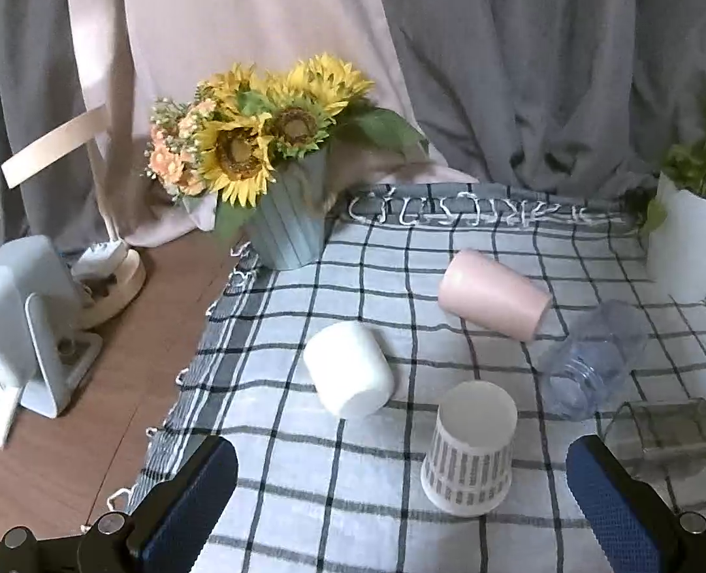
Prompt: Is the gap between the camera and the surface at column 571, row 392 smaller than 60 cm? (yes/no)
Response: Yes

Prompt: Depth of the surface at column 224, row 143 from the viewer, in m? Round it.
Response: Approx. 0.37 m

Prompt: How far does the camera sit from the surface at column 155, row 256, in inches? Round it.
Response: Approx. 26 in

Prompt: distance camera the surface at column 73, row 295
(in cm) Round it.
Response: Approx. 41 cm

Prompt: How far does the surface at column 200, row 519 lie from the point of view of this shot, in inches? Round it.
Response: Approx. 3 in

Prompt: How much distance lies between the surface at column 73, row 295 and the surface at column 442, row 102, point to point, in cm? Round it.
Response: Approx. 57 cm

